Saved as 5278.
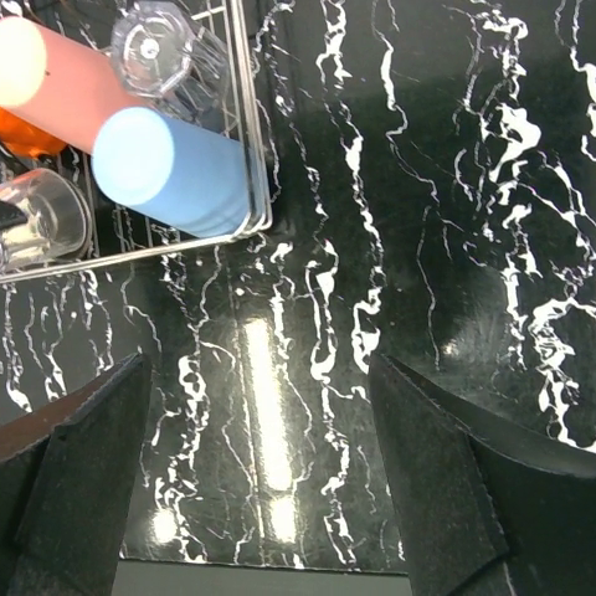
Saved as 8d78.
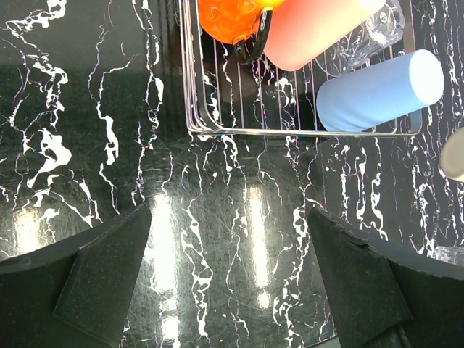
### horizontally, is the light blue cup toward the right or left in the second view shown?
right

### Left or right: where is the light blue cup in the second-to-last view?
left

